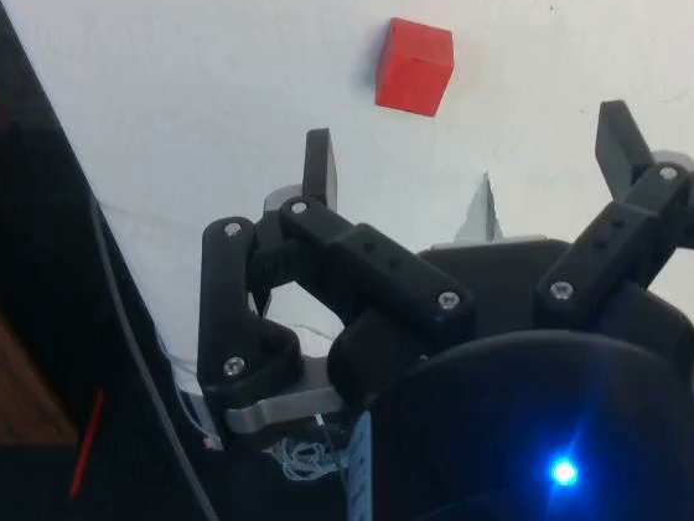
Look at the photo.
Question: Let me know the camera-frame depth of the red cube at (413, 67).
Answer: ~55.7 cm

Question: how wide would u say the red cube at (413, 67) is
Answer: ~5.3 cm

